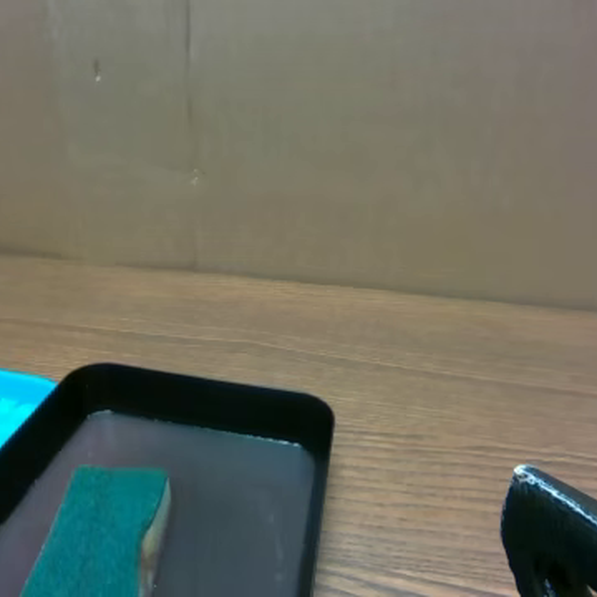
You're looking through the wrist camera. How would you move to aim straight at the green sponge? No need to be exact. Left by 7 centimeters and down by 15 centimeters
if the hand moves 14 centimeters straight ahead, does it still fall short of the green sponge Nope
